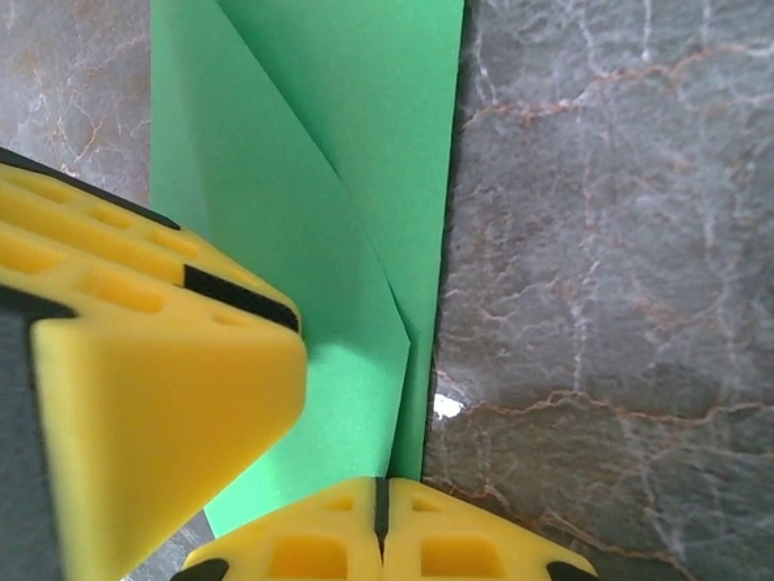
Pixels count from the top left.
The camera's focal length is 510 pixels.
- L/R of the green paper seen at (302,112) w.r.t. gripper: left
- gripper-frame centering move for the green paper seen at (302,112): 0.016 metres left and 0.064 metres up
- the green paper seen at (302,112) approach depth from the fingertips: 0.032 metres
